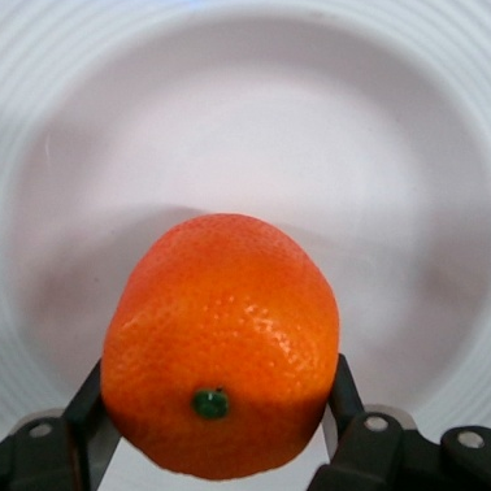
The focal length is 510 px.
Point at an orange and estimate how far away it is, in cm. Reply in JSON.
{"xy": [221, 350], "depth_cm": 11.2}
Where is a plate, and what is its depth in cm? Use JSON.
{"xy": [305, 61], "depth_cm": 15.6}
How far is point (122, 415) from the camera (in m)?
0.119
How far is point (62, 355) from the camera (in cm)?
17.4
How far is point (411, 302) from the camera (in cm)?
18.6
